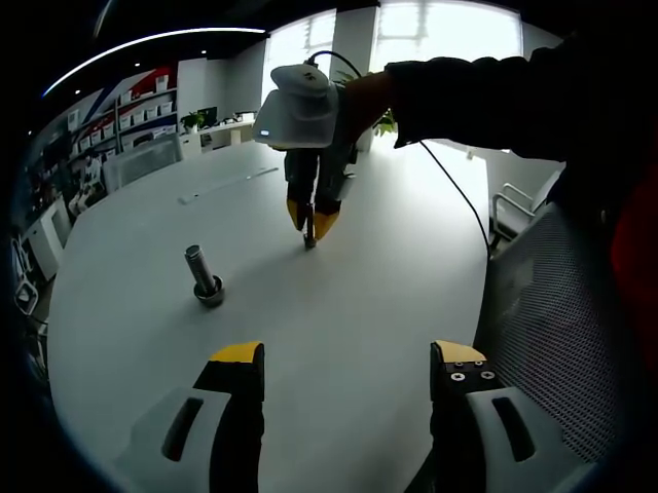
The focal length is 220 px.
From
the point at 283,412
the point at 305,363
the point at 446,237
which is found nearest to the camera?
the point at 283,412

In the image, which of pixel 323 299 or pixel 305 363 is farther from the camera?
pixel 323 299

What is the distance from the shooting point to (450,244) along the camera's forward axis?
1.132ft

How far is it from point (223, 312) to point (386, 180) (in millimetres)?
535

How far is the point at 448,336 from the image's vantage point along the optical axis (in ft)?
0.661

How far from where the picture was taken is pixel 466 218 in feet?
1.461

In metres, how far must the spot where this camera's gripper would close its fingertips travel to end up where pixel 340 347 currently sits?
0.080

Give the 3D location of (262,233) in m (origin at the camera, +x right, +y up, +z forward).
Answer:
(-0.119, 0.029, 0.328)

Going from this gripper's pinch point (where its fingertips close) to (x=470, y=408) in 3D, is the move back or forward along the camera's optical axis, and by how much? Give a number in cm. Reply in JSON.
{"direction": "back", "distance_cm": 6.5}

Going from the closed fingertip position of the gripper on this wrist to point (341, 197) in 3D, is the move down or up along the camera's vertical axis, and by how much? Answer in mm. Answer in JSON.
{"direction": "up", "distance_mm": 118}

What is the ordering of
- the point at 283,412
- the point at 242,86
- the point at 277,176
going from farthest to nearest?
the point at 242,86, the point at 277,176, the point at 283,412

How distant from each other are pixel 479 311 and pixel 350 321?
0.168 m

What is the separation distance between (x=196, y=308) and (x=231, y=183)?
41.1 cm

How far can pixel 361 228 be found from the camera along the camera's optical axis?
0.361 meters

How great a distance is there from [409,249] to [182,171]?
83.3cm

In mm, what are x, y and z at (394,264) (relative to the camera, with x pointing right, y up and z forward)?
(75, -17, 292)

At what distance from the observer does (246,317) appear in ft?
0.670

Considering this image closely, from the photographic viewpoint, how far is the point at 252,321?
201 mm

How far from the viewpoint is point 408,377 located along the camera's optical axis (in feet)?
0.545

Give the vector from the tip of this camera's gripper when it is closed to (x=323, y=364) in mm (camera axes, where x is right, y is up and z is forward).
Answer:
(-17, -40, 59)

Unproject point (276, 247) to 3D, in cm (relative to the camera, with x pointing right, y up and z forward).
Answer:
(-8.9, 0.7, 30.3)

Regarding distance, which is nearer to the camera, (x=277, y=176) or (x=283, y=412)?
(x=283, y=412)

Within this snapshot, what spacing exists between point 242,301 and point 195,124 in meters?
3.046

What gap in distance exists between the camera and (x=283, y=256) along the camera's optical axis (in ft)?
0.944

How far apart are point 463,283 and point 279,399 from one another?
0.265m

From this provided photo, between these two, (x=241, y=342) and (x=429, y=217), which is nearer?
(x=241, y=342)

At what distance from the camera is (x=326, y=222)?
25.0 centimetres
